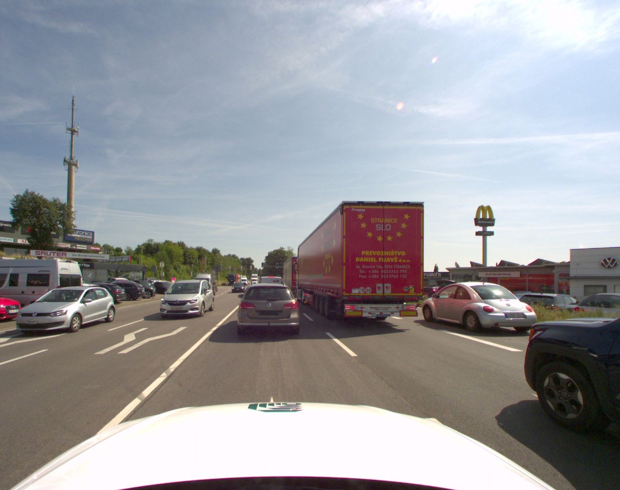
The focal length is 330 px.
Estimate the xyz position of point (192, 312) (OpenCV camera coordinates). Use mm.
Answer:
(-5157, 2895, 13458)

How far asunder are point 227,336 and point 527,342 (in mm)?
6713

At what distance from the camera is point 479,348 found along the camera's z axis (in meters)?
7.45

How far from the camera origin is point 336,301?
11634 mm

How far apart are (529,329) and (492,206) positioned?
182 ft

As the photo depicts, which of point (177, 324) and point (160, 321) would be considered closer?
point (177, 324)

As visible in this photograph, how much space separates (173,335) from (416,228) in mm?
8048

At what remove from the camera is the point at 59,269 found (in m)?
13.8

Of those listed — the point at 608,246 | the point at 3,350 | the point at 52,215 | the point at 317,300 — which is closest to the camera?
the point at 3,350

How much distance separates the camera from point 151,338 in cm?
827

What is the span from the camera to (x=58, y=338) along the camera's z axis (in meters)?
8.24

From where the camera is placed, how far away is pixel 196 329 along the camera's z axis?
32.1 ft

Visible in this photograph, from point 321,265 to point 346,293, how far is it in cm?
394

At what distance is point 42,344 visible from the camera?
7.24 m

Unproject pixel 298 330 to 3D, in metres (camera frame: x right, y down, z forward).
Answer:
(-0.36, 2.42, 9.09)

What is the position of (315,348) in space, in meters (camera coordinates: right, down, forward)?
(0.09, 2.28, 7.07)

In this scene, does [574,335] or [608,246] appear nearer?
[574,335]

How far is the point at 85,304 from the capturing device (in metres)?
10.2

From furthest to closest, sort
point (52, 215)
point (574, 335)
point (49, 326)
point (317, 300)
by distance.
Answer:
point (52, 215)
point (317, 300)
point (49, 326)
point (574, 335)

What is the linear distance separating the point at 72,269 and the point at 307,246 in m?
12.3

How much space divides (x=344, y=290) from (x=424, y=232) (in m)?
3.04

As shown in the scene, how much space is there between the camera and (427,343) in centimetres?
790

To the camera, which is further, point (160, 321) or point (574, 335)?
point (160, 321)
